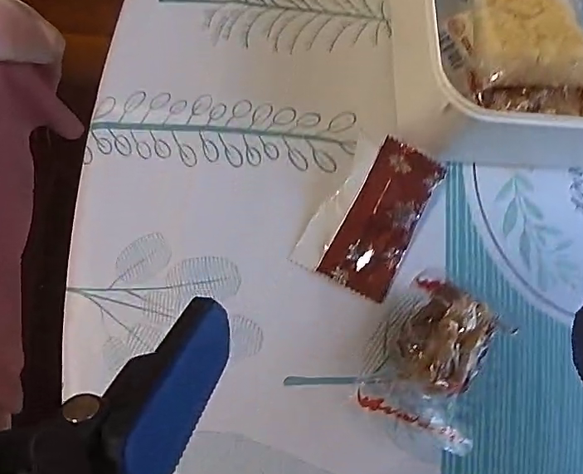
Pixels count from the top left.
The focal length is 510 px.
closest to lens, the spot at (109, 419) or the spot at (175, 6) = the spot at (109, 419)
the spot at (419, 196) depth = 256mm
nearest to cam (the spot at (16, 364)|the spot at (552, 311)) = the spot at (552, 311)
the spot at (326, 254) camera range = 261mm
